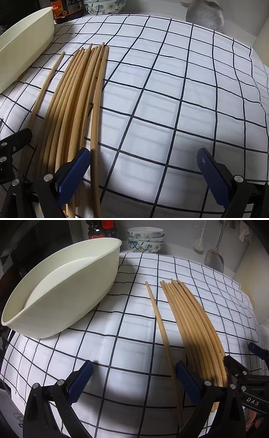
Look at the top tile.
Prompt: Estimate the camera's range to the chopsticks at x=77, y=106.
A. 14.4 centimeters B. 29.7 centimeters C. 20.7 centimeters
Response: A.

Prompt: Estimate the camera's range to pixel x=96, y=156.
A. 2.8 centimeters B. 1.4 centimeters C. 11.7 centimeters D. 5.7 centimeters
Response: C.

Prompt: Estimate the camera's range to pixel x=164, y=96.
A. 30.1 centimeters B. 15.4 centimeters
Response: B.

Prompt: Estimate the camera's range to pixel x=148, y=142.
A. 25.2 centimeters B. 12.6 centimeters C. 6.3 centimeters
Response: B.

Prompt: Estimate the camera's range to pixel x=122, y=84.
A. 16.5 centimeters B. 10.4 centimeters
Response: A.

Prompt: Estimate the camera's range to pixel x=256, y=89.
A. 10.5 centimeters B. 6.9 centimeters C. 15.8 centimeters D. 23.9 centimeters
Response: C.

